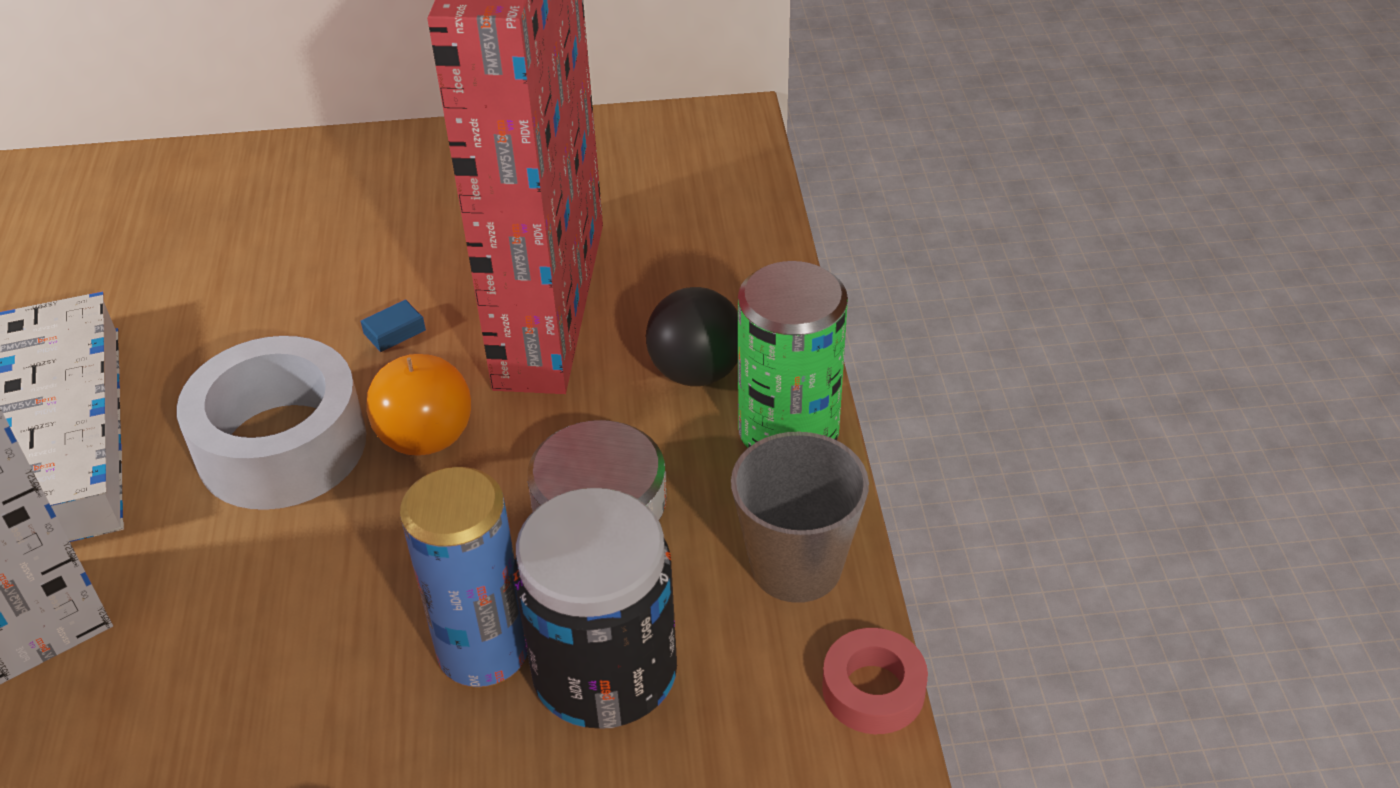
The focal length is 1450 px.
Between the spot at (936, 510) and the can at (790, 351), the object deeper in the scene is the spot at (936, 510).
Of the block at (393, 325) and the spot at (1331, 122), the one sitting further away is the spot at (1331, 122).
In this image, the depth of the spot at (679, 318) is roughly 0.942 m.
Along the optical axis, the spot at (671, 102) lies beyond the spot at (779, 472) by 0.370 m.
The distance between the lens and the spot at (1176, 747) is 1.524 m.
